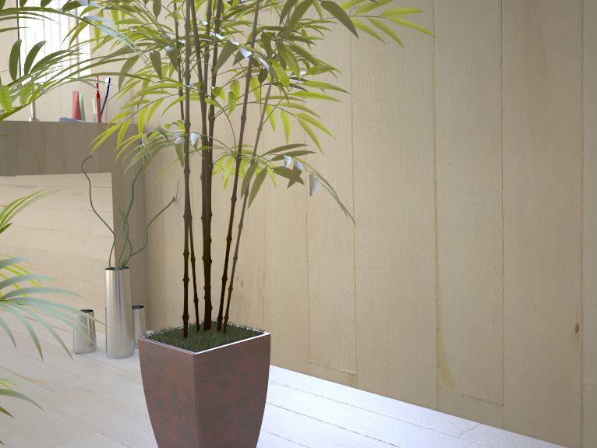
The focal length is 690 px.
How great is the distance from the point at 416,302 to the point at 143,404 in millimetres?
763

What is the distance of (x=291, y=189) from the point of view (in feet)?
6.68

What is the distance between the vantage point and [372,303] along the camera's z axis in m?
1.85

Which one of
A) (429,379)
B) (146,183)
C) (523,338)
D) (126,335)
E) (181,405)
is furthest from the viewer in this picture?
(146,183)

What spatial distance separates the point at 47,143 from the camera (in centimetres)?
231

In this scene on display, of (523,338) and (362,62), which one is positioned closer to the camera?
(523,338)

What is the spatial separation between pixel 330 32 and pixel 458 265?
73 cm

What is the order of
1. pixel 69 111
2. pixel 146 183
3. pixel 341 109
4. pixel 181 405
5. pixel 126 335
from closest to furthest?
1. pixel 181 405
2. pixel 341 109
3. pixel 126 335
4. pixel 146 183
5. pixel 69 111

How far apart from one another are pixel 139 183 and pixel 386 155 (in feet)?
3.72

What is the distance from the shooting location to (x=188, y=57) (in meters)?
1.29

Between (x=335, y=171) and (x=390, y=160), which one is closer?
(x=390, y=160)

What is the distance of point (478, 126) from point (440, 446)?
2.38 feet

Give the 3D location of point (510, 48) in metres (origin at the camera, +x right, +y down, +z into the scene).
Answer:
(0.47, -0.39, 1.51)

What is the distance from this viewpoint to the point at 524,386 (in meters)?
1.56

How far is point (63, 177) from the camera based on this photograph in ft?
8.98

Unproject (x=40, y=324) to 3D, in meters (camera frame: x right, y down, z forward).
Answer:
(-1.02, 0.40, 2.78)

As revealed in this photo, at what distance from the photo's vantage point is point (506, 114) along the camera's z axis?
1.53m

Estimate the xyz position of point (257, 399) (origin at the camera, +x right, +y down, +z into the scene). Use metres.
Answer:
(-0.09, 0.37, 1.48)

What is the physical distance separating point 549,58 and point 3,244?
2.59 metres

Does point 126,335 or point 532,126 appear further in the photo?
point 126,335

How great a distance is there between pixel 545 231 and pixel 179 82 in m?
0.84

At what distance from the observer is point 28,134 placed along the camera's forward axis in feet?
7.43

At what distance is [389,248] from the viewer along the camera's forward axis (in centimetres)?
180
